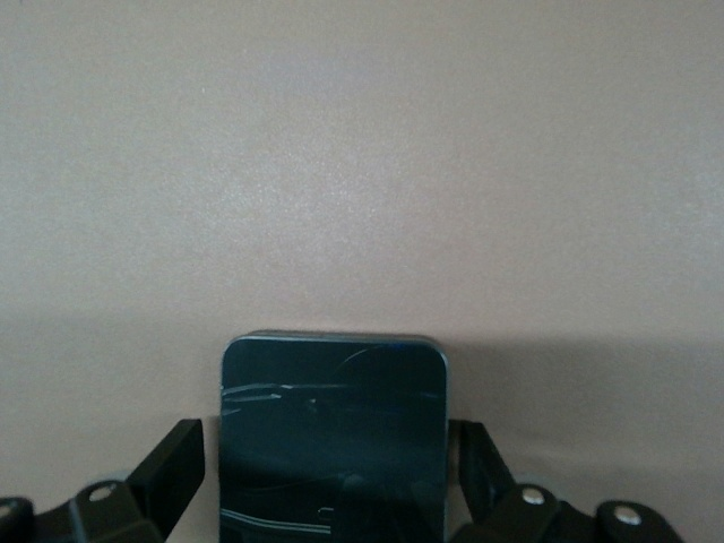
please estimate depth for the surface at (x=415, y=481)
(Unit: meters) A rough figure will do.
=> ~0.13 m
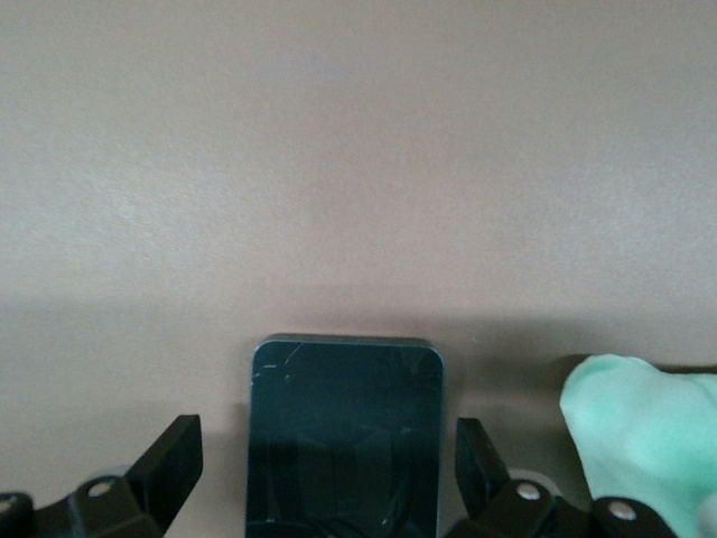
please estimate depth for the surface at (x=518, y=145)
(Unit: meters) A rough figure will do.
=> ~0.17 m
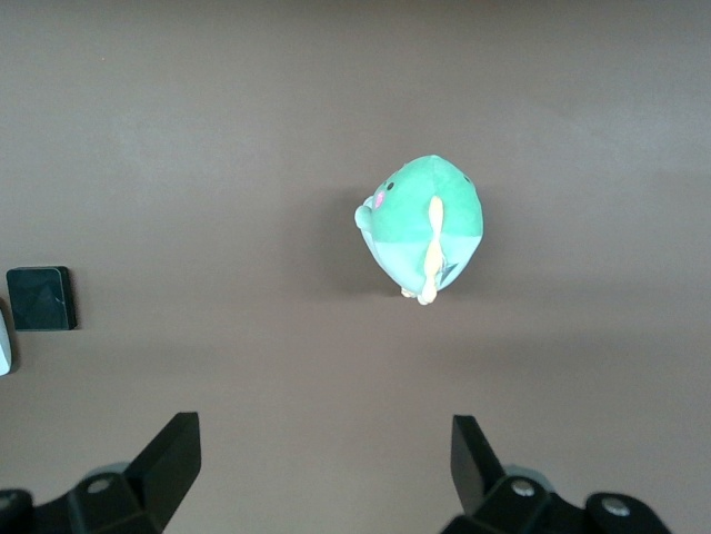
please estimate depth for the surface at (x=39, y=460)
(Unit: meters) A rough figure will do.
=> ~0.60 m
